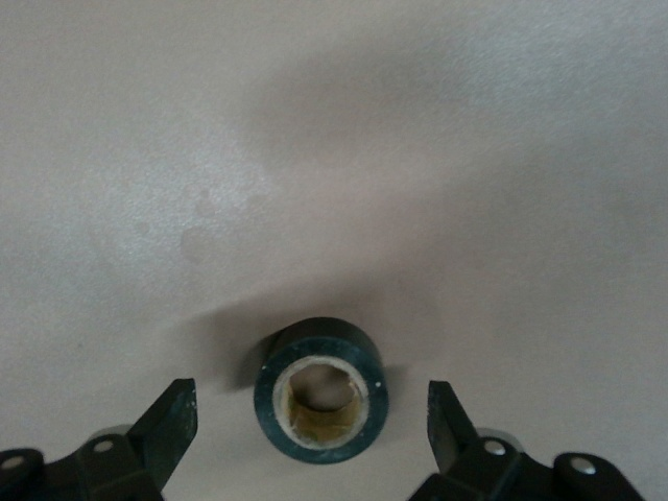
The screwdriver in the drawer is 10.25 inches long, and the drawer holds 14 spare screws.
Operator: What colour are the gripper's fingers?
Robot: Black
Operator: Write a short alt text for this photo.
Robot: Roll of tape between two gripper fingers
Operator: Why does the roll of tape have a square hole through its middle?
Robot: It doesn't; the hole is round.
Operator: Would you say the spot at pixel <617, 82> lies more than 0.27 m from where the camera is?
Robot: Nope.
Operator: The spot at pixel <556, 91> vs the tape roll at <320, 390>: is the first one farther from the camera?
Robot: Nope.
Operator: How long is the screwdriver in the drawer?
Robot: 10.25 inches
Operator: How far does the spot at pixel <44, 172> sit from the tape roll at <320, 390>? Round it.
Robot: 0.13 m.
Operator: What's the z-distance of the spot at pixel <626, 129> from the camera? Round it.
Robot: 0.14 m.
